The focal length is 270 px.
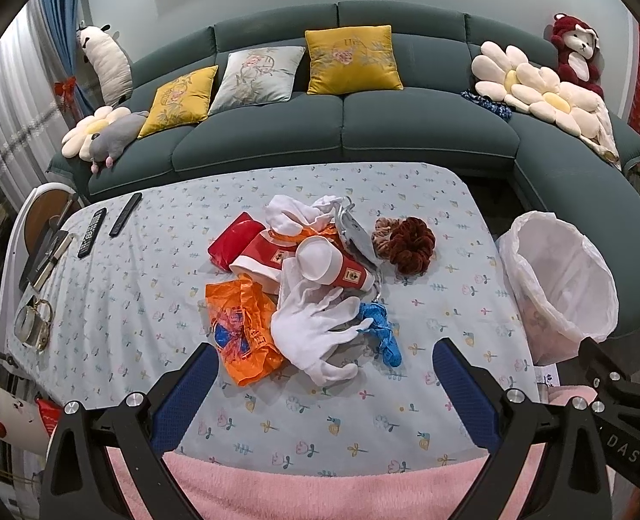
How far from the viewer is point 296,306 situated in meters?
0.299

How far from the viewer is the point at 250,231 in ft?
1.314

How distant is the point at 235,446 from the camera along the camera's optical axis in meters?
0.228

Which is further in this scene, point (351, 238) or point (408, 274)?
point (408, 274)

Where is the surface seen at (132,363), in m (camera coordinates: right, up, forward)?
(-0.278, -0.151, 0.298)

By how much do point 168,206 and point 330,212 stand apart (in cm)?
40.9

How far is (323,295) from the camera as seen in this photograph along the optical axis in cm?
30.5

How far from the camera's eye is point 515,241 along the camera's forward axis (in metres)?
0.315

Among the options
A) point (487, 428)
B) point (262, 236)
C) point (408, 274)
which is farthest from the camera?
point (262, 236)

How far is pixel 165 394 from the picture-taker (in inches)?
2.78

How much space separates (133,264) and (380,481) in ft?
1.760

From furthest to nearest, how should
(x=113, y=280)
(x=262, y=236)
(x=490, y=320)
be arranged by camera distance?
(x=113, y=280) → (x=262, y=236) → (x=490, y=320)

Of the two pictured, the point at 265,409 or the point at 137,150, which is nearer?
the point at 265,409

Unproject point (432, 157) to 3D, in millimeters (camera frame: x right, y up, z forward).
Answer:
(400, 369, 835)

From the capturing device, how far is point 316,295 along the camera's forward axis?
1.000ft

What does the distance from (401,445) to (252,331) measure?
0.697ft

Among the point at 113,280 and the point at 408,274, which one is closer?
the point at 408,274

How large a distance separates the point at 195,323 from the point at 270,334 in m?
0.125

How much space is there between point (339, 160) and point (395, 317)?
728 mm

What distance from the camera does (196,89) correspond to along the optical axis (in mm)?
1057

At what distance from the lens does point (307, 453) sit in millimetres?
220

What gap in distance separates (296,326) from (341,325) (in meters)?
0.054

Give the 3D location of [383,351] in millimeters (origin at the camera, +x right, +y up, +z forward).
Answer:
(70, -101, 275)
